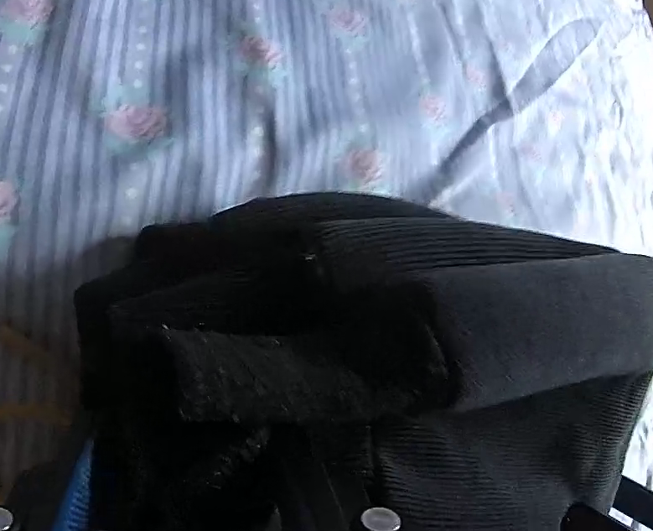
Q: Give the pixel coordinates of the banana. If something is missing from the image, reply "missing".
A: missing
Q: At which pixel can you see a bed, and how far away, in mm? If something is missing from the image, reply "missing".
A: <41, 2>, 165 millimetres
Q: Which is more close to camera, the point at <273, 402> or the point at <368, 36>?
A: point at <273, 402>
Q: How far into the scene is the point at <371, 132>, counting from the camera (mm)? Digits only.
A: 246
